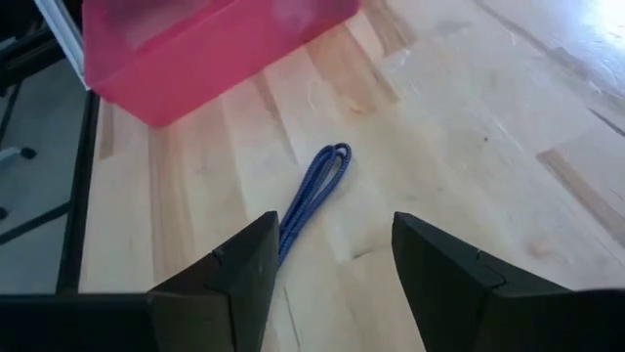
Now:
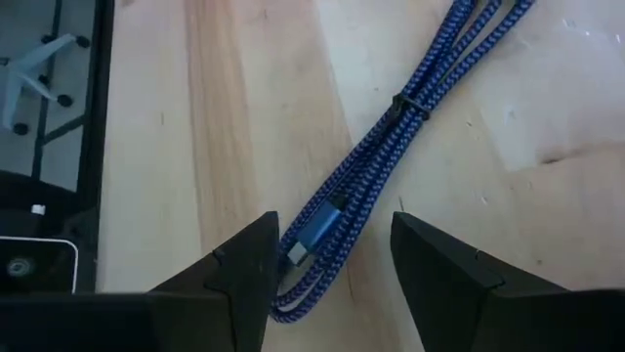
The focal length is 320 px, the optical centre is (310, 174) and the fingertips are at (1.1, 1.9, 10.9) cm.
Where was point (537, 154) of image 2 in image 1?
[350, 253]
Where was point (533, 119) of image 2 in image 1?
[348, 234]
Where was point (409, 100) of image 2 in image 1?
[284, 228]
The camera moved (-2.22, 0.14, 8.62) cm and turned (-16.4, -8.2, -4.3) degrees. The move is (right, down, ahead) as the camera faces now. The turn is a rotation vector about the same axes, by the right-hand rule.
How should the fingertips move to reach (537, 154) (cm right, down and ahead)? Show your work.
Match in image 1: (350, 253)
Lens distortion: small
With the camera's turn undone = (350, 253) rotated by (16.4, 8.2, 4.3) degrees = (393, 165)
Disparity in x = 393 - 537 = -144 px
Pixels from centre = 393 - 310 = 83 px
Depth = (focal length × move right - pixels from centre × move ahead) / disparity = (320 × (-2.22) - 83 × 8.62) / (-144) = (-710.4 - 715.46) / (-144) = -1425.86 / (-144) = 9.9 cm
Right of the camera = (x - centre x) × depth / focal length = (537 - 310) × 9.9 / 320 = 7.0 cm
Down from the camera = (y - centre y) × depth / focal length = (154 - 174) × 9.9 / 320 = -0.6 cm
Offset = (right, down, depth) - fingertips = (7.0, -0.6, 9.9) - (1.1, 1.9, 10.9) = (5.9, -2.5, -1.0) cm
Between the fingers? no
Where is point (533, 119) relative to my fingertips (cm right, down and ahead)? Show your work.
Match in image 1: (348, 234)
Lens distortion: small
With the camera's turn undone = (348, 234) rotated by (16.4, 8.2, 4.3) degrees = (394, 146)
Disparity in x = 394 - 533 = -139 px
Pixels from centre = 394 - 310 = 84 px
Depth = (focal length × move right - pixels from centre × move ahead) / disparity = (320 × (-2.22) - 84 × 8.62) / (-139) = (-710.4 - 724.08) / (-139) = -1434.48 / (-139) = 10.3 cm
Right of the camera = (x - centre x) × depth / focal length = (533 - 310) × 10.3 / 320 = 7.2 cm
Down from the camera = (y - centre y) × depth / focal length = (119 - 174) × 10.3 / 320 = -1.8 cm
Offset = (right, down, depth) - fingertips = (7.2, -1.8, 10.3) - (1.1, 1.9, 10.9) = (6.1, -3.7, -0.6) cm
Between the fingers? no
